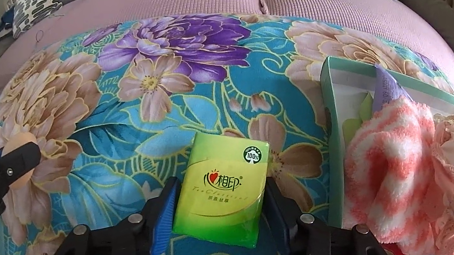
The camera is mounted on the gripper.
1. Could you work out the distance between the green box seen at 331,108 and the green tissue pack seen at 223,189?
Roughly 9.5 cm.
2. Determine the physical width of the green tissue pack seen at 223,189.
Best guess: 4.5 cm.
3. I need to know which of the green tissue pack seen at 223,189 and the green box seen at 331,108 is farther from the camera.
That's the green box.
